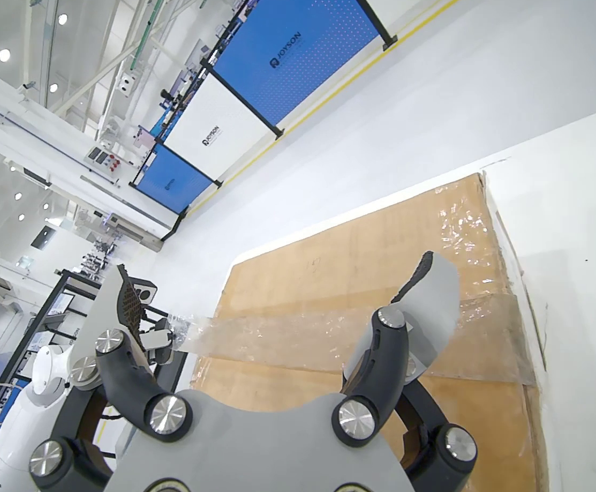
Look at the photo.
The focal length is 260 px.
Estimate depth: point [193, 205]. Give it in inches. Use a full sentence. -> Point [193, 205] is at a depth of 187.6 in.
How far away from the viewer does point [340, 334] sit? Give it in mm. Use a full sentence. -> The z-distance from the camera to point [340, 334] is 209 mm.
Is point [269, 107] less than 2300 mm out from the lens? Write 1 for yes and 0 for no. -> 0
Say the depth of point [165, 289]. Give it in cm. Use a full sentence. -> Point [165, 289] has a depth from the camera of 334.2 cm.
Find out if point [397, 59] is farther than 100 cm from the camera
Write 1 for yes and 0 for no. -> 1
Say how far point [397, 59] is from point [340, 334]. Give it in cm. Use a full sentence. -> The segment joining point [397, 59] and point [340, 334] has a length of 254.2 cm.
